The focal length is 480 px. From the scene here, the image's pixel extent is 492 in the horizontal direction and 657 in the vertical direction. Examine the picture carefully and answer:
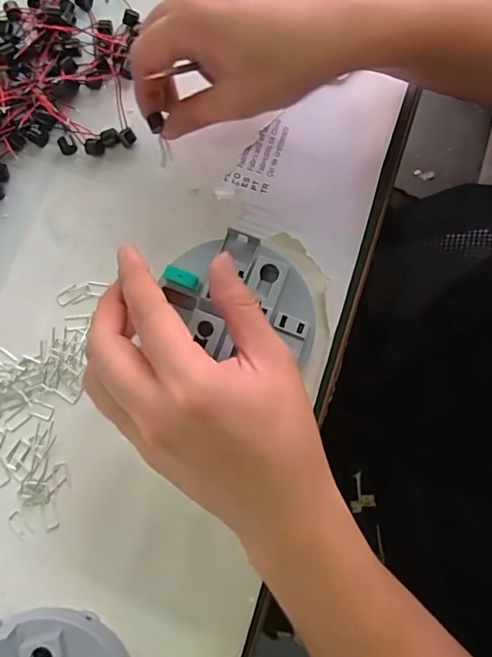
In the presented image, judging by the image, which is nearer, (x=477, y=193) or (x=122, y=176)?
(x=122, y=176)

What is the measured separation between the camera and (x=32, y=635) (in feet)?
0.931

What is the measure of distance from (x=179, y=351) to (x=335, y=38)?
17.5cm

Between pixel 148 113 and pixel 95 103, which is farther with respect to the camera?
pixel 95 103

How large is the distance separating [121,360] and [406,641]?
19.2 cm

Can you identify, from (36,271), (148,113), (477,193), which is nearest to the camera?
(148,113)

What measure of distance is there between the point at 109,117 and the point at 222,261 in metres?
0.156

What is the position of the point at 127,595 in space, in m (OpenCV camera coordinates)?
(-0.069, 0.146, 0.304)

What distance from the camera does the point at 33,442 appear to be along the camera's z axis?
30.9 centimetres

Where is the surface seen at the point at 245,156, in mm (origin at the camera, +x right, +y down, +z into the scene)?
(-1, -124, 325)

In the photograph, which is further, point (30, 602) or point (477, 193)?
point (477, 193)

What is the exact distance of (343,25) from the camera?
8.77 inches

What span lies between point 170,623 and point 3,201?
28.0 cm

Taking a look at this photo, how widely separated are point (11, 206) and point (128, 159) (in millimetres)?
87

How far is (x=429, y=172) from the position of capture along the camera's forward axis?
1118 millimetres

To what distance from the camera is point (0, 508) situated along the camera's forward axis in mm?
305

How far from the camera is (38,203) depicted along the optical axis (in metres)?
0.319

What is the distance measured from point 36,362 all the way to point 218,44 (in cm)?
22.1

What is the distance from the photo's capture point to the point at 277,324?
0.971ft

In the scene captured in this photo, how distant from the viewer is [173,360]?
0.220 m

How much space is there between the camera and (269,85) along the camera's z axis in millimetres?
240

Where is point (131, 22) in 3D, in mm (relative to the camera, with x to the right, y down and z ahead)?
(-85, -228, 319)

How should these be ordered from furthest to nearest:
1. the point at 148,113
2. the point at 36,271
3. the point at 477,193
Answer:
1. the point at 477,193
2. the point at 36,271
3. the point at 148,113
